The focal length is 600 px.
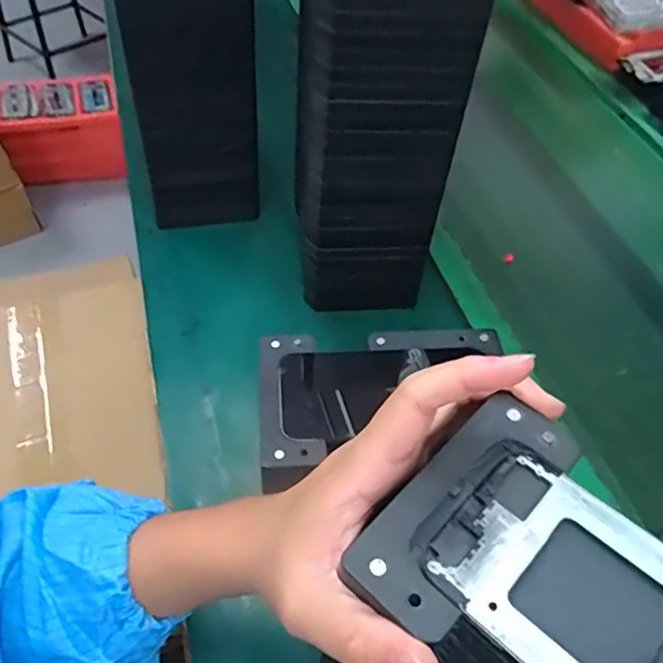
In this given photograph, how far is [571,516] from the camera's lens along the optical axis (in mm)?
239

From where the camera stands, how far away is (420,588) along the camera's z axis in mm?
216

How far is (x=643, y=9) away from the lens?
2.781ft

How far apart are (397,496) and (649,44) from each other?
3.213 ft

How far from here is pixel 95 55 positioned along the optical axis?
2383mm

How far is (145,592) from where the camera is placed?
1.014 feet

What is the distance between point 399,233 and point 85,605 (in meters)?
0.37

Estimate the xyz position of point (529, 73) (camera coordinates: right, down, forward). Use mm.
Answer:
(309, -403, 944)

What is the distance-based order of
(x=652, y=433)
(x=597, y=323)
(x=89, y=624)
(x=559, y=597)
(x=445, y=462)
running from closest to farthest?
(x=559, y=597) → (x=445, y=462) → (x=89, y=624) → (x=652, y=433) → (x=597, y=323)

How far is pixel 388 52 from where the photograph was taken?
15.90 inches

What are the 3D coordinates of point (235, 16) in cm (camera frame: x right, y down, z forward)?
(-8.6, -28.0, 53.5)

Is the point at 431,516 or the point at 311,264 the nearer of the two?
the point at 431,516

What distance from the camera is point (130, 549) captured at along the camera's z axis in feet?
1.02

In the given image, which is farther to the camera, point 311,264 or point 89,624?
point 311,264

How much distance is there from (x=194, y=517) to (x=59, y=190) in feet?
6.22

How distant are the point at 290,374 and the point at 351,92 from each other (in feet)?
0.67

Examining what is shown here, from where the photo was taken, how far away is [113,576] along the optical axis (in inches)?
11.84

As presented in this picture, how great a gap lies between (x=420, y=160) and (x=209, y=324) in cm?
30.0

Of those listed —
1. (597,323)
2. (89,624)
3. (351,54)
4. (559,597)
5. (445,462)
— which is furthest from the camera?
(597,323)

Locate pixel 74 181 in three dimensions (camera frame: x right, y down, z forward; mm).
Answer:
(-825, -478, 1910)

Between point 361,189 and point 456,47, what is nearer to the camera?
point 456,47

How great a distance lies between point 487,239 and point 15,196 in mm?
1455

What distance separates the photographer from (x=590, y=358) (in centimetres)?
59.4
